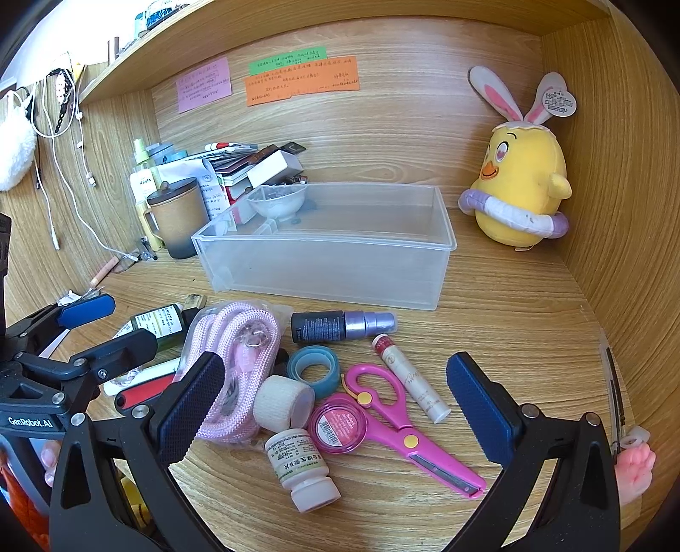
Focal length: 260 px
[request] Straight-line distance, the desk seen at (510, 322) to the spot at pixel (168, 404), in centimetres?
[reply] 27cm.
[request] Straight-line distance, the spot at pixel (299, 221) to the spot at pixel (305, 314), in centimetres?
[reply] 22cm.
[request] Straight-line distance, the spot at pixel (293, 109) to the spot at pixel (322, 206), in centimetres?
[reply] 21cm.
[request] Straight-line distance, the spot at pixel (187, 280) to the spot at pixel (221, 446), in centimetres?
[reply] 25cm.
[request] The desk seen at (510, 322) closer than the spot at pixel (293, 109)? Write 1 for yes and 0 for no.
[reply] 1
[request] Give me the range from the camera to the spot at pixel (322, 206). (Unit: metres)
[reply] 0.37m.
